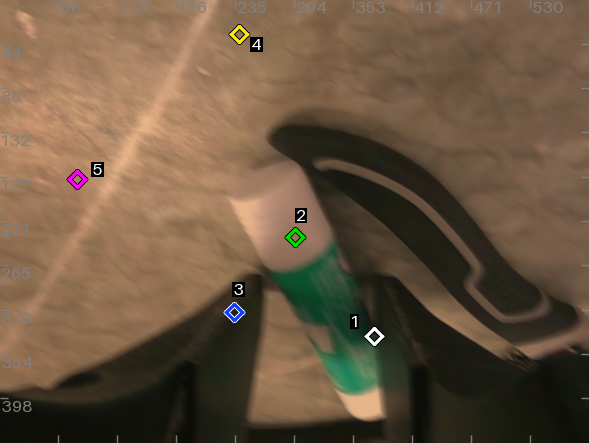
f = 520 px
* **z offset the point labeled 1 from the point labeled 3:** 3.0 centimeters
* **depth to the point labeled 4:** 12.1 centimeters
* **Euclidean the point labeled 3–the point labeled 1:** 4.9 centimeters
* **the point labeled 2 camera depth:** 12.5 centimeters
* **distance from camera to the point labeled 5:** 14.6 centimeters
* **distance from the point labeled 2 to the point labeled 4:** 4.9 centimeters
